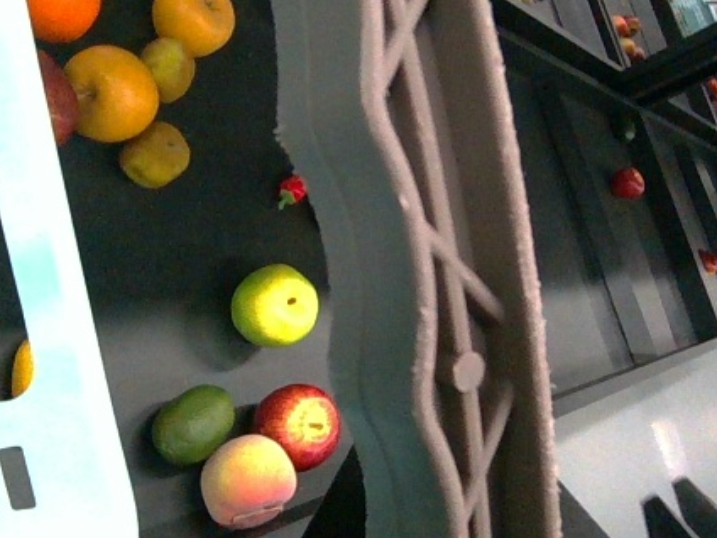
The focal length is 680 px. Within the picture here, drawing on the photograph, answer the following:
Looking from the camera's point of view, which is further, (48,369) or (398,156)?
(48,369)

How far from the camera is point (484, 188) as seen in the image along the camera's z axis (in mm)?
70

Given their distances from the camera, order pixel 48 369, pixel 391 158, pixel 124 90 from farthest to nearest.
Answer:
1. pixel 124 90
2. pixel 48 369
3. pixel 391 158

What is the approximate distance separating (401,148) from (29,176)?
197 mm

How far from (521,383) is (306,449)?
55.7 centimetres

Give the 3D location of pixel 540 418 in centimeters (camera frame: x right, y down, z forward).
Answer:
(1.9, 1.6, 7.0)

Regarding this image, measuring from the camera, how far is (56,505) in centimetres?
23.0

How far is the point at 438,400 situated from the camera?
69 mm

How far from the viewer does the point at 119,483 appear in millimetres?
249

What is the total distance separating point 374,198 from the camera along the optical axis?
0.066 metres

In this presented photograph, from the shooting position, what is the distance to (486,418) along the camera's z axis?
0.071 meters

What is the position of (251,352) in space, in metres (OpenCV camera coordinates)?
(-0.103, 0.081, 0.651)

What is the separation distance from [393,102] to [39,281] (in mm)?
188

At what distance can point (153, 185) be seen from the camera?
2.021 ft

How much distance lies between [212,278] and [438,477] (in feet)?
1.973

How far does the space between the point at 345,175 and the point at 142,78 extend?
563 mm

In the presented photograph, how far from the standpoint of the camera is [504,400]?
71 mm

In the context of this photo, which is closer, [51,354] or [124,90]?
[51,354]

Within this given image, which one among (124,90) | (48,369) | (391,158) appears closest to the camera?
(391,158)

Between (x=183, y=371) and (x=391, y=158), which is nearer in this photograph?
(x=391, y=158)

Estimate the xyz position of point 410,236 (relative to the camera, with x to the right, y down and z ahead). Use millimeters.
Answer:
(5, -3, 64)

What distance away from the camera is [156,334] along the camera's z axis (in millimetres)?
585

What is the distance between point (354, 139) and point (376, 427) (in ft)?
0.094
